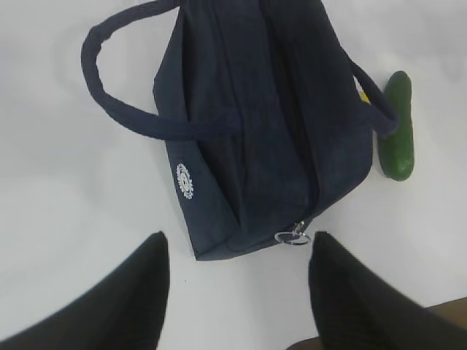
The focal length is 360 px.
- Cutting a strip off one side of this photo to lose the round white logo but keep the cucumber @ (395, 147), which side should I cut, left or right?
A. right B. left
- B
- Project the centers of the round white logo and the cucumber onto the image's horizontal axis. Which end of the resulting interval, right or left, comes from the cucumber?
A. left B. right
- B
